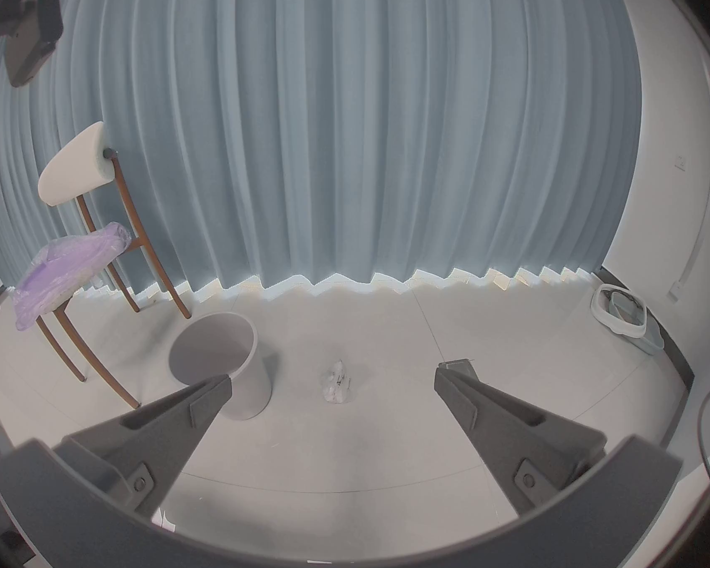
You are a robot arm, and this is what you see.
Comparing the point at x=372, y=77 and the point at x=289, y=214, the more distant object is the point at x=289, y=214.
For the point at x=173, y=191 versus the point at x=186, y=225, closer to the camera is the point at x=173, y=191.
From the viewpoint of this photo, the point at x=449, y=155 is 65.2 cm away.
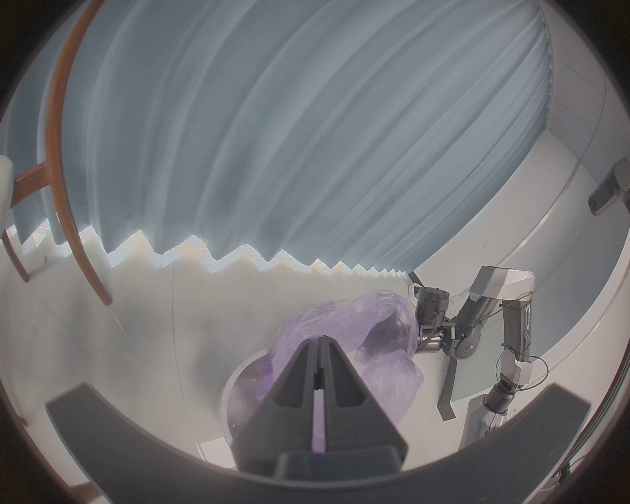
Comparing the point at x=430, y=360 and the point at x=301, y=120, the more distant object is the point at x=430, y=360.
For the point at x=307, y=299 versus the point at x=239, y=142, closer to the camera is the point at x=239, y=142.
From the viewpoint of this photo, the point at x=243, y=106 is 28.3 cm away.
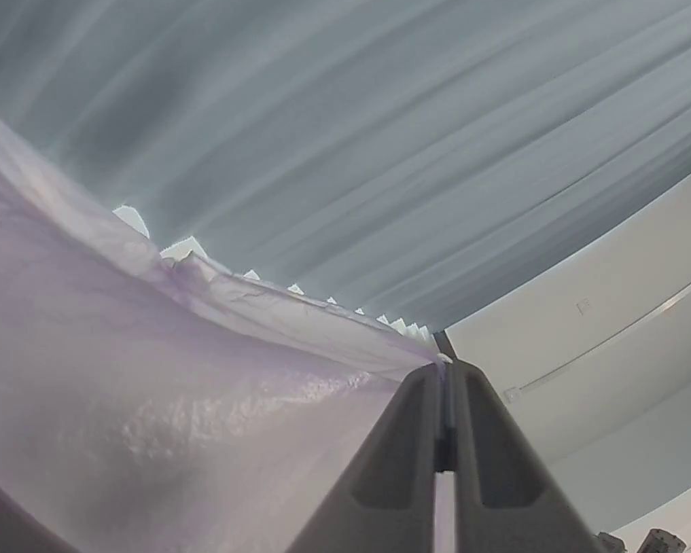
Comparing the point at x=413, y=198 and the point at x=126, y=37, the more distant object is the point at x=413, y=198.
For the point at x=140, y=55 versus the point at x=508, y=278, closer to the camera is the point at x=140, y=55.
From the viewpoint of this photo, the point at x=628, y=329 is 163.0 cm away.
